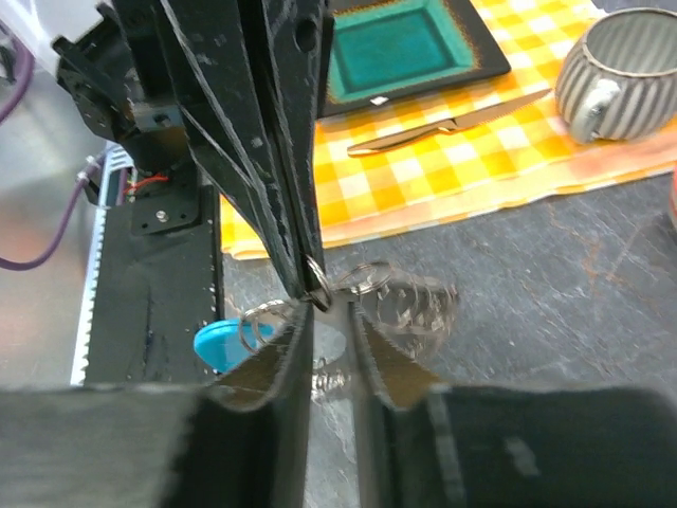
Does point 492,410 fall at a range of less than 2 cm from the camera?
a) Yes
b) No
b)
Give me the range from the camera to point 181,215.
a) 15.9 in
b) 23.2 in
a)
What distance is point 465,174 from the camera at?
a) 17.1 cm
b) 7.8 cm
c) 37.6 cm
c)
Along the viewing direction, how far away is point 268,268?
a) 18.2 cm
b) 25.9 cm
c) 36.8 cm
c)
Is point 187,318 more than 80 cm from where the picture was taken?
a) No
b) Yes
a)
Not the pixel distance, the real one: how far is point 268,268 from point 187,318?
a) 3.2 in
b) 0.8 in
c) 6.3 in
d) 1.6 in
a)
